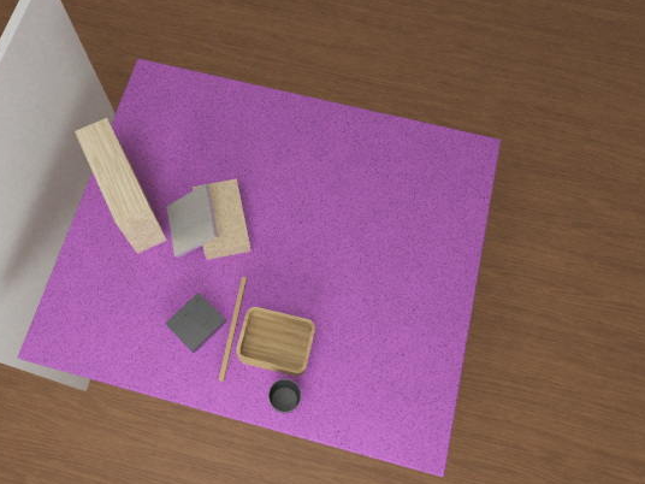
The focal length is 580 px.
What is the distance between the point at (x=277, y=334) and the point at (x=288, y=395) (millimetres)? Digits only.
113
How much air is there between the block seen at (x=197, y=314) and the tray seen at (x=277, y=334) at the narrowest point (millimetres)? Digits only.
36
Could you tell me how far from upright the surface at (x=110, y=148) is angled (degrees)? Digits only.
90
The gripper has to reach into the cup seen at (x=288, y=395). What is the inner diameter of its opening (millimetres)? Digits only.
52
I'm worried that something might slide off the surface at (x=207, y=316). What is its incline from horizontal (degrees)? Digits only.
1
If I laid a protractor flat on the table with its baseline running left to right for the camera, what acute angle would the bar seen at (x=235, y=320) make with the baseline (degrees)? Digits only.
80
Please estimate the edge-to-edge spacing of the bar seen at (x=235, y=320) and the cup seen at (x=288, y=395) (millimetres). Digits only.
88
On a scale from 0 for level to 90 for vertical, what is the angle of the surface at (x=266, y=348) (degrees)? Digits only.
0
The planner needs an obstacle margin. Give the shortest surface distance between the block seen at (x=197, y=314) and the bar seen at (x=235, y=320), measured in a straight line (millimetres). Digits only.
11
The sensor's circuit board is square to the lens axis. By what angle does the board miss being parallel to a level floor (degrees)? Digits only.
21
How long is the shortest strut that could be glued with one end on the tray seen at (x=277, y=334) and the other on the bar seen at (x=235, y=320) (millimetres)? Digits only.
14
